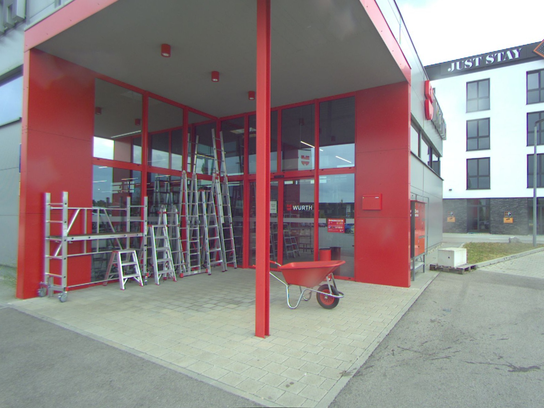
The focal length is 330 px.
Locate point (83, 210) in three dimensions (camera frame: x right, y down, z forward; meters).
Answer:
(-3.56, 0.11, 6.34)

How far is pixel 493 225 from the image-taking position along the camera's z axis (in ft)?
89.3

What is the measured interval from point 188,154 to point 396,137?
596 cm

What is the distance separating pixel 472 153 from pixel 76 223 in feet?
99.7

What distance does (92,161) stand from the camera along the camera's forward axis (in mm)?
6524

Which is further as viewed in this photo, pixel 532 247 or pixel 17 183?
pixel 532 247

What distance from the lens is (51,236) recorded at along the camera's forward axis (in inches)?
230

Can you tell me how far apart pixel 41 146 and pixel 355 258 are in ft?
20.5

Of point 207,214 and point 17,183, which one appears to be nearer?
point 17,183

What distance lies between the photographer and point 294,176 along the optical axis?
8.11 metres

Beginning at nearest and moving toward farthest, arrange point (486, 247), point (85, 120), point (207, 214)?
point (85, 120) < point (207, 214) < point (486, 247)

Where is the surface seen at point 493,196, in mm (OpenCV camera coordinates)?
(18198, -628, 27287)

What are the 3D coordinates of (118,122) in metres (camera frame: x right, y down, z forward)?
(-4.72, -2.41, 10.36)

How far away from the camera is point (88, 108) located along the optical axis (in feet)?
21.2

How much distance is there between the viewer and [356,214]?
282 inches

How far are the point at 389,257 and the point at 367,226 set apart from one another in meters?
0.75

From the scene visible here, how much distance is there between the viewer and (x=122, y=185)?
11.9 metres

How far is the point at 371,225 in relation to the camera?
700cm

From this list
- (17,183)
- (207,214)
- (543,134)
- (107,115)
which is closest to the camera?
(17,183)

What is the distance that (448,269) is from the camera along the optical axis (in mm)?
8528

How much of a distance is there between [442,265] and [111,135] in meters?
11.4

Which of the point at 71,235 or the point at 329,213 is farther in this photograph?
the point at 329,213

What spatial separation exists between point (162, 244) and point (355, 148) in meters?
4.59
